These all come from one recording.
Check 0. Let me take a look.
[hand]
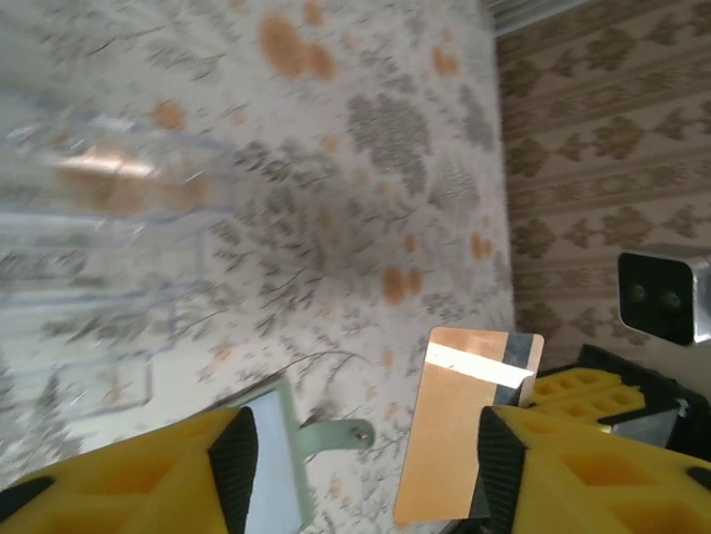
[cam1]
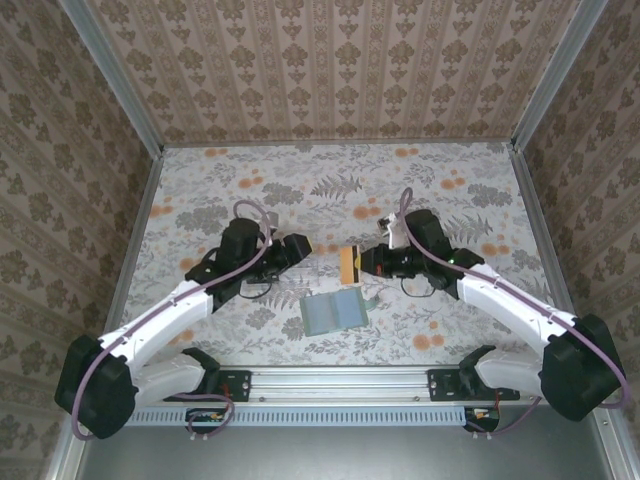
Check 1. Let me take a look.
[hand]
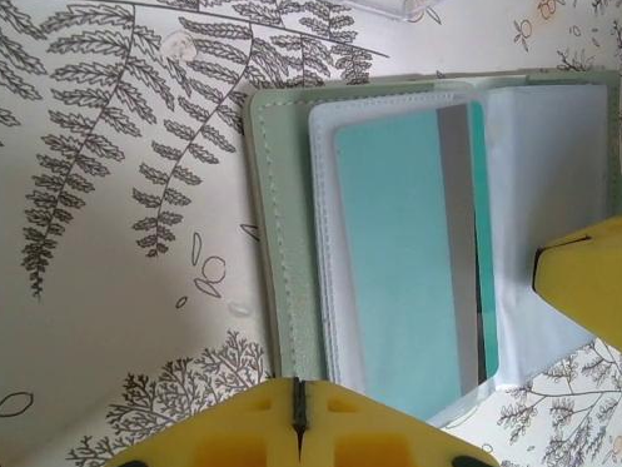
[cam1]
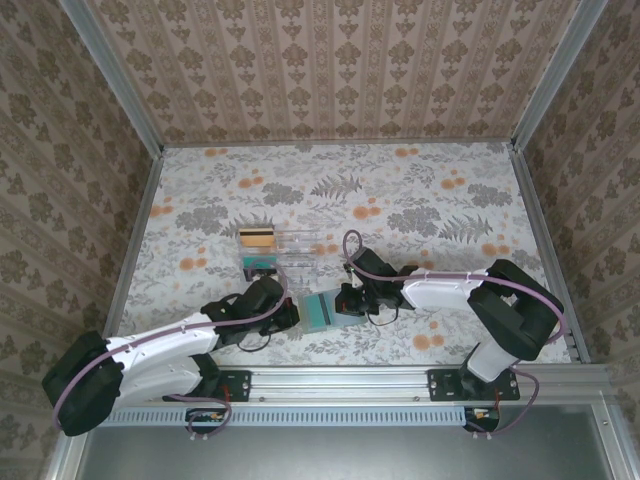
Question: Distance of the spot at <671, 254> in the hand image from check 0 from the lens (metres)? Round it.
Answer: The photo places the spot at <671, 254> in the hand image from check 0 at a depth of 0.20m.

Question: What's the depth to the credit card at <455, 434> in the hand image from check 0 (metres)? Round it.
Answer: The camera sees the credit card at <455, 434> in the hand image from check 0 at a depth of 0.18m.

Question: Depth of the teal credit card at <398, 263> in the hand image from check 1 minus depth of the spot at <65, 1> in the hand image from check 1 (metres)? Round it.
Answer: The distance from the camera to the teal credit card at <398, 263> in the hand image from check 1 minus the distance to the spot at <65, 1> in the hand image from check 1 comes out to 0.05m.

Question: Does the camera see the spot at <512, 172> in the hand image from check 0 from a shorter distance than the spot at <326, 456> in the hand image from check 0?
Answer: Nope.

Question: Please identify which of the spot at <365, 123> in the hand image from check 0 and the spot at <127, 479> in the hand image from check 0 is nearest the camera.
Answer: Of the spot at <127, 479> in the hand image from check 0 and the spot at <365, 123> in the hand image from check 0, the one nearer the lens is the spot at <127, 479> in the hand image from check 0.

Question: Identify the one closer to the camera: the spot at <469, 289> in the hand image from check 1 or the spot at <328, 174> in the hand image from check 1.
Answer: Measured from the camera, the closer of the spot at <469, 289> in the hand image from check 1 and the spot at <328, 174> in the hand image from check 1 is the spot at <328, 174> in the hand image from check 1.

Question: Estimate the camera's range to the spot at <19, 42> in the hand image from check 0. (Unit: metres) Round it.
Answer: The range from the camera to the spot at <19, 42> in the hand image from check 0 is 0.19m.

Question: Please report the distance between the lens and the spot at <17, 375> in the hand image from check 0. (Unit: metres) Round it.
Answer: The photo places the spot at <17, 375> in the hand image from check 0 at a depth of 0.18m.

